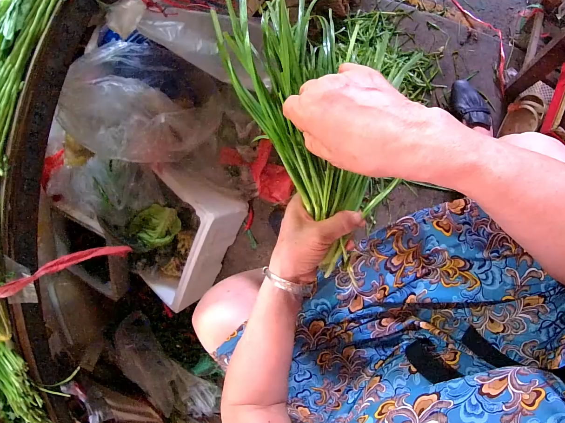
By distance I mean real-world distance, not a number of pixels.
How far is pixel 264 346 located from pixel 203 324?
121mm

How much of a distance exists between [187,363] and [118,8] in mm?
1198

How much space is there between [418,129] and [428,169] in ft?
0.086

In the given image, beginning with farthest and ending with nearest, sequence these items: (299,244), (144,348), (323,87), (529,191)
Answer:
(144,348), (299,244), (323,87), (529,191)

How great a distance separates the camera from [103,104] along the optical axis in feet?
1.814

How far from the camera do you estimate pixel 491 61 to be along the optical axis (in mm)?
492

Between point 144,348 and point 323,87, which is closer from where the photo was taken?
point 323,87

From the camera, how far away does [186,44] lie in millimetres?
428

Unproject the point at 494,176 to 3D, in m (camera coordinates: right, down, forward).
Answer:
(0.134, -0.022, 0.145)

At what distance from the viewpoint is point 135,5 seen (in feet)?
0.962

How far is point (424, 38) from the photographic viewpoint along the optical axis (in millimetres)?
557

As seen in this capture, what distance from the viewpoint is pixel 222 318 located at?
370 mm

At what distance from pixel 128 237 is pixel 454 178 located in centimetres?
81.3

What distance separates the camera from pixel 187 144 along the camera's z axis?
2.216ft

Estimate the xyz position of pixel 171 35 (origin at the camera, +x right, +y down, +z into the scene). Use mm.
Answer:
(-206, -300, 401)

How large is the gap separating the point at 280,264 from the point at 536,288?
10.66 inches

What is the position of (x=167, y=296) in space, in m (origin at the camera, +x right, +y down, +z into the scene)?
(-0.372, 0.266, 0.832)

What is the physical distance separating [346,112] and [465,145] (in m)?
0.083

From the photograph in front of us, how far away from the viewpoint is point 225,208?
0.740 meters

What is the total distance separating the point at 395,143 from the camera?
16.7 centimetres

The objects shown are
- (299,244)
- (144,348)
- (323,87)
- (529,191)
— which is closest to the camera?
(529,191)

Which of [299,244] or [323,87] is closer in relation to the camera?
[323,87]

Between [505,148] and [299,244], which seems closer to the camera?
[505,148]
